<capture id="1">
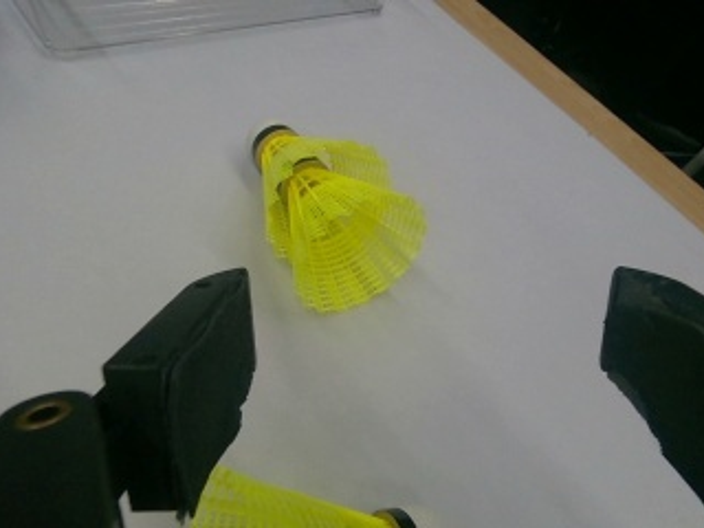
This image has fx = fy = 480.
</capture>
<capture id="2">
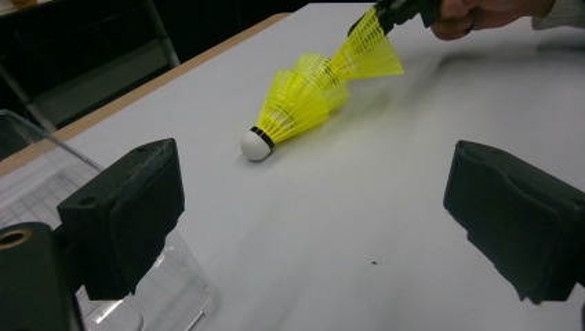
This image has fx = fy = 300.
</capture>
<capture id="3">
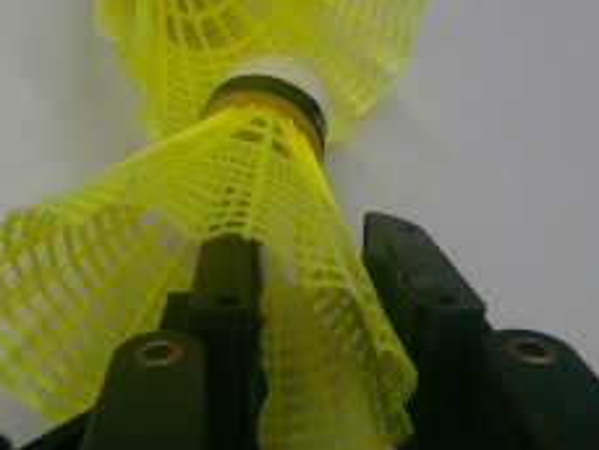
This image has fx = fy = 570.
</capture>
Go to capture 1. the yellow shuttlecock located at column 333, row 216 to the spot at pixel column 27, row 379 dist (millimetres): 132
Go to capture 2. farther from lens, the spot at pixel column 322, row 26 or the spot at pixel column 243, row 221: spot at pixel column 322, row 26
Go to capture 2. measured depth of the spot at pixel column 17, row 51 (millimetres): 1314
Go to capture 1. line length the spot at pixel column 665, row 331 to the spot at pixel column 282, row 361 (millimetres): 155
